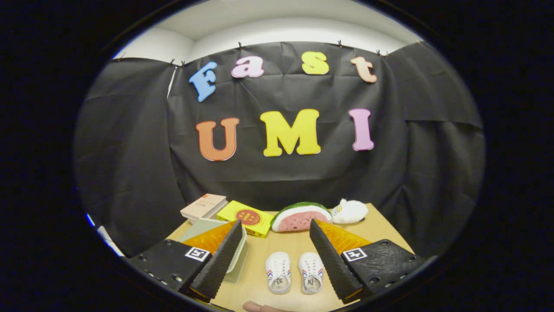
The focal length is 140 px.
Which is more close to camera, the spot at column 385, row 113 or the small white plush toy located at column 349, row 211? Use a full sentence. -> Between the spot at column 385, row 113 and the small white plush toy located at column 349, row 211, the one more in the foreground is the small white plush toy located at column 349, row 211.
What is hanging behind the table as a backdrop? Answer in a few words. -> A black cloth
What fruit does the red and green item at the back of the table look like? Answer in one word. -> Watermelon
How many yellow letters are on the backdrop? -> There are two yellow letters.
